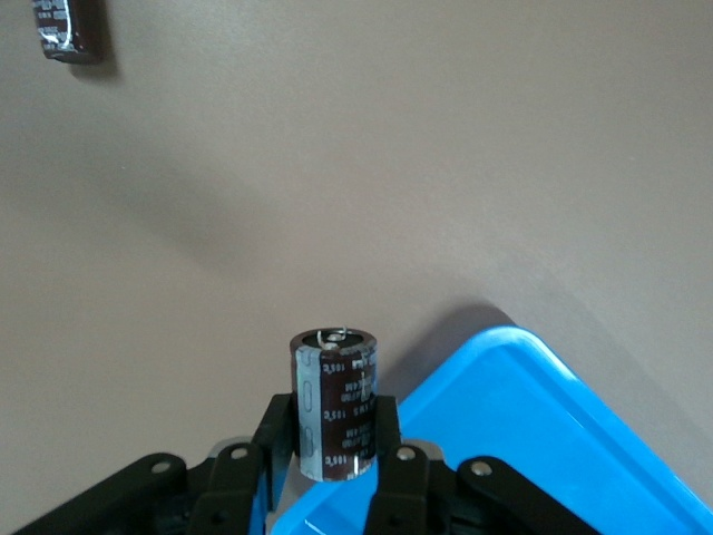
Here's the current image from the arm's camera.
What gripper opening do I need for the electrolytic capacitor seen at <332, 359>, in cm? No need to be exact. 3 centimeters
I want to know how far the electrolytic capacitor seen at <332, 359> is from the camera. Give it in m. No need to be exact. 0.14 meters
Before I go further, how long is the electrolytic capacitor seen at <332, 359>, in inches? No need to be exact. 2 inches
